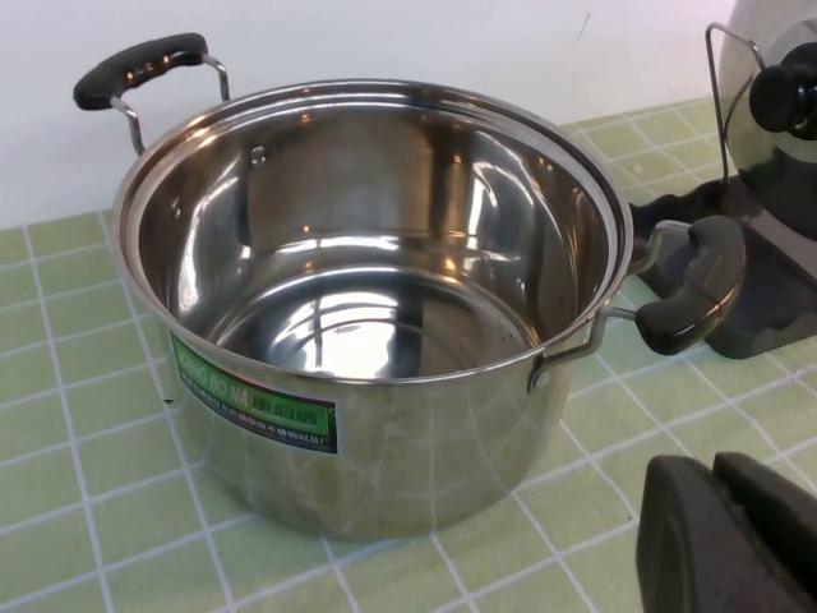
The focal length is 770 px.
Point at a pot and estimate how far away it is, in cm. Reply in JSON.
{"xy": [378, 267], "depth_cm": 50.4}
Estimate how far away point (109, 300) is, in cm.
50.7
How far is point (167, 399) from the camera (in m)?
0.446
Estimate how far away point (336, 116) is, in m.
0.447
